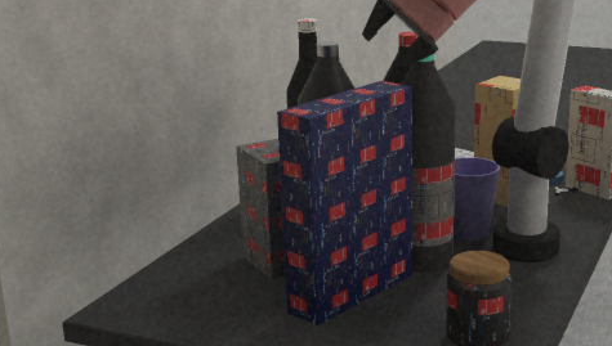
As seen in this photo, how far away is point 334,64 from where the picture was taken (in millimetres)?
1347

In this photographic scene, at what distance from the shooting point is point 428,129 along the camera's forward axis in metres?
1.300

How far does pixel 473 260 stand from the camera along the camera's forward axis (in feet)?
3.794

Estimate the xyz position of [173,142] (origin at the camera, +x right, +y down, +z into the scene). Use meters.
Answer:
(-0.214, -0.050, 1.611)

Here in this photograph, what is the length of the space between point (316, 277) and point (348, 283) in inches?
2.61

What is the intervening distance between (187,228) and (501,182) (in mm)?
533

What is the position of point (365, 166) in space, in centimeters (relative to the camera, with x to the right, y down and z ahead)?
(7.5, -0.8, 123.7)

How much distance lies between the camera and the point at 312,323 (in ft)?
4.069

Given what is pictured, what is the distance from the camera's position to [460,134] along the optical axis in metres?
1.988

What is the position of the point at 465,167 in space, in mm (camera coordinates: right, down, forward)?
(246, -8, 1503)

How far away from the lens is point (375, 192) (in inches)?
49.74

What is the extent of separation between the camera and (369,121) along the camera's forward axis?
4.018ft

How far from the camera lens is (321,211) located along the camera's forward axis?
1193 millimetres

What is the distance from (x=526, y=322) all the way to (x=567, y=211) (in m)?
0.398

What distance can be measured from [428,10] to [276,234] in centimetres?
40.1

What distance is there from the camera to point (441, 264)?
1.370m
